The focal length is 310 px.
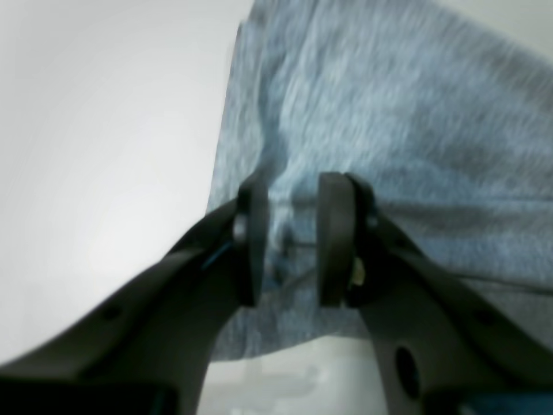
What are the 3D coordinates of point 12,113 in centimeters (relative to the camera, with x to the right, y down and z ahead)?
(-14.1, -5.1, 18.1)

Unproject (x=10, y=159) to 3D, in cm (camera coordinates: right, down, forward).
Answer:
(-14.2, -2.6, 18.1)

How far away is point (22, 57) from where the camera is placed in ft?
0.593

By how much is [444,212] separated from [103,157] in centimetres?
18.9

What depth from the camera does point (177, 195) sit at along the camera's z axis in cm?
18.1

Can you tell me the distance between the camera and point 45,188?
0.181 meters

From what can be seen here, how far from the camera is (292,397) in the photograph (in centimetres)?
16.8

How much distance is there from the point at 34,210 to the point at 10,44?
3.58 inches

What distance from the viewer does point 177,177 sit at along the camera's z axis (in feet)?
0.595

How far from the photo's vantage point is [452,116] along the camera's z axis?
16.7cm

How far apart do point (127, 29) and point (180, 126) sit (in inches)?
2.36

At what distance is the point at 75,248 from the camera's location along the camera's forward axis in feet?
0.593

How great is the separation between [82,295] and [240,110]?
0.436 ft

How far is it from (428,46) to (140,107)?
0.543ft

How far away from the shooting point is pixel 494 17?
17.7 cm

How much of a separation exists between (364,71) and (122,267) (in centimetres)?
17.3

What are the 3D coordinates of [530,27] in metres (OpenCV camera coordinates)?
(0.157, -0.112, 0.179)

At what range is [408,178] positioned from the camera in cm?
16.3
